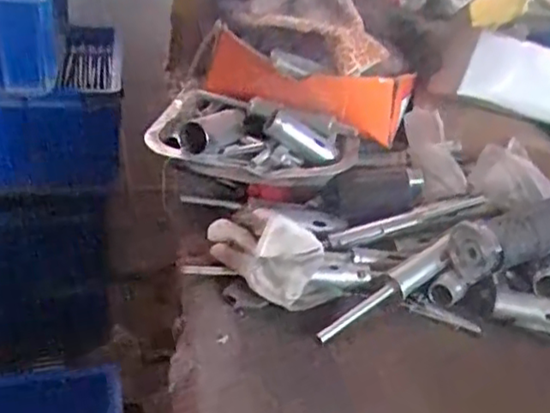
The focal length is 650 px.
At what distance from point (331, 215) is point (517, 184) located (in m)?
0.167

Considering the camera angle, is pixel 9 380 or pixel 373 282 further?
pixel 9 380

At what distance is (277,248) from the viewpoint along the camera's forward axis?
0.465 metres

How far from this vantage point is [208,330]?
44.3 centimetres

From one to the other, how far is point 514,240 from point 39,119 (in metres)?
0.654

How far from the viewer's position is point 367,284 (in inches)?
19.63

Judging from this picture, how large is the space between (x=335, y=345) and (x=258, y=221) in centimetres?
10.7

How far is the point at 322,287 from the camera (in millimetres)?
480

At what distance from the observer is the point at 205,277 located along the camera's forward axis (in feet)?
1.597

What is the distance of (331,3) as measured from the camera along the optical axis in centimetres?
61.0

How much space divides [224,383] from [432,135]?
0.335 m

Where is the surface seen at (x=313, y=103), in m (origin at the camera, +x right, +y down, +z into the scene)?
(0.036, -0.098, 0.617)

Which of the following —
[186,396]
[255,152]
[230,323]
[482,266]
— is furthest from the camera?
[255,152]

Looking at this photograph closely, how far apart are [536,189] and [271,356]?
0.286 meters

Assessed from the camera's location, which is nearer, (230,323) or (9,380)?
(230,323)

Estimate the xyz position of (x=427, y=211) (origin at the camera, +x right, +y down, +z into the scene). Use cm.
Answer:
(13.1, 0.4, 55.4)

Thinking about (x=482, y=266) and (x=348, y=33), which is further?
(x=348, y=33)

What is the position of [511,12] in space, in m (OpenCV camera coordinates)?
(0.226, -0.186, 0.623)

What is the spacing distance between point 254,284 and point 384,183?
16.3 cm

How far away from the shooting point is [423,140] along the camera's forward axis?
2.057ft

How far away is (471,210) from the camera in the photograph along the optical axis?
1.802 ft

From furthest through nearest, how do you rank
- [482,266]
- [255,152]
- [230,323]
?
[255,152], [482,266], [230,323]

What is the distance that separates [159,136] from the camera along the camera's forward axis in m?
0.582
